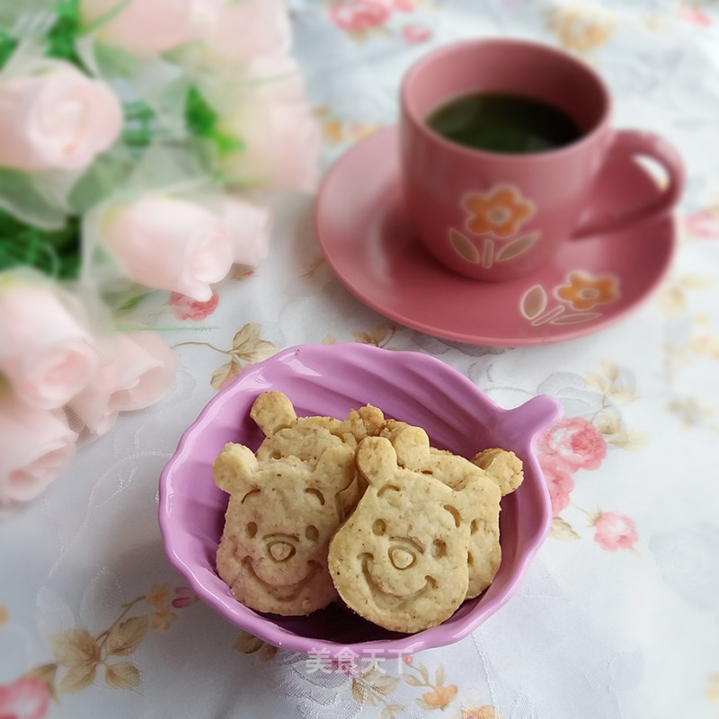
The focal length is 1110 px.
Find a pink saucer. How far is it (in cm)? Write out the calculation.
Location: (478, 305)
Endpoints: (319, 235), (656, 286)
Size in the image = sqrt((656 - 319)**2 + (286 - 235)**2) = 341 px
Real size ~ 13.7 cm
Distance from the camera = focal length * real size / size in the image = 1110 * 13.7 / 341 = 44.6 cm
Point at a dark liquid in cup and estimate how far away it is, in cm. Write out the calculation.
Location: (503, 123)
Endpoints: (428, 116), (581, 132)
Size in the image = sqrt((581 - 428)**2 + (132 - 116)**2) = 154 px
Real size ~ 6.2 cm
Distance from the camera = focal length * real size / size in the image = 1110 * 6.2 / 154 = 44.7 cm
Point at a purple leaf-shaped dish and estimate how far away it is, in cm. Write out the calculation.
Location: (334, 397)
Endpoints: (159, 510), (531, 454)
Size in the image = sqrt((531 - 159)**2 + (510 - 454)**2) = 376 px
Real size ~ 12.3 cm
Distance from the camera = focal length * real size / size in the image = 1110 * 12.3 / 376 = 36.3 cm
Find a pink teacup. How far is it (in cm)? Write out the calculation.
Location: (513, 187)
Endpoints: (403, 152), (683, 173)
Size in the image = sqrt((683 - 403)**2 + (173 - 152)**2) = 281 px
Real size ~ 10.8 cm
Distance from the camera = focal length * real size / size in the image = 1110 * 10.8 / 281 = 42.7 cm
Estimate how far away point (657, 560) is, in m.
0.38
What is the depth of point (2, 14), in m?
0.34
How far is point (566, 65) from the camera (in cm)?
43.6
